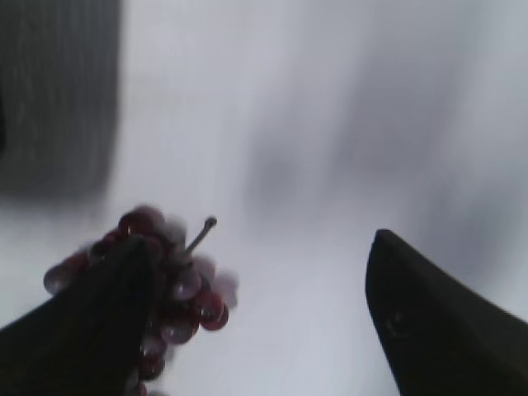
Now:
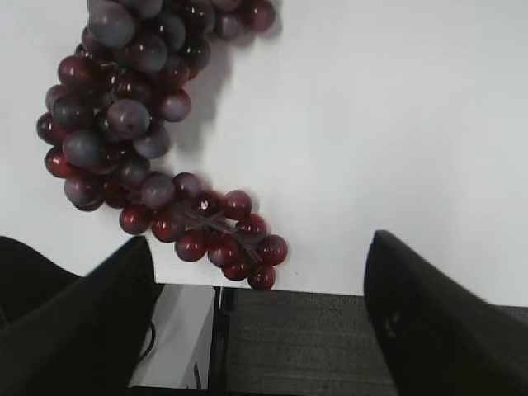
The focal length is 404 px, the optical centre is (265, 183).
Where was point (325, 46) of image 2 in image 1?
[272, 326]
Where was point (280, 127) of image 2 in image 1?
[228, 374]
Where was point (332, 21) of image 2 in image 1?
[280, 309]
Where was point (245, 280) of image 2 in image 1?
out of view
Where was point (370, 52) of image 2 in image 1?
[312, 332]
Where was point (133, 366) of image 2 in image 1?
on the gripper
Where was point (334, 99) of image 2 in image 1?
[277, 359]
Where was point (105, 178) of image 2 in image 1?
out of view
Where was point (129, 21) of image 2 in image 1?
out of view
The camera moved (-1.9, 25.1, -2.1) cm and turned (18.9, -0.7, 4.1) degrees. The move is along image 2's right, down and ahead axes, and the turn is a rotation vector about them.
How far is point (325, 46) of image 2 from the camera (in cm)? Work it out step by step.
Same point in image 1: (272, 326)
Lens distortion: small
Without the rotation = (272, 326) rotated by (-18.9, 0.7, -4.1) degrees = (297, 502)
Parallax in y = 502 - 46 = 456 px
Pixels from centre = 502 - 183 = 319 px
Depth = (focal length * move down - pixels from centre * move ahead) / parallax = (404 * 25.1 - 319 * (-2.1)) / 456 = (10140.4 - (-669.9)) / 456 = 10810.3 / 456 = 23.7 cm
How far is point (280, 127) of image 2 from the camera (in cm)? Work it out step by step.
Same point in image 1: (228, 374)
Lens distortion: small
Without the rotation = (228, 374) rotated by (-18.9, 0.7, -4.1) degrees = (247, 578)
Parallax in y = 578 - 127 = 451 px
Pixels from centre = 578 - 183 = 395 px
Depth = (focal length * move down - pixels from centre * move ahead) / parallax = (404 * 25.1 - 395 * (-2.1)) / 451 = (10140.4 - (-829.5)) / 451 = 10969.9 / 451 = 24.3 cm
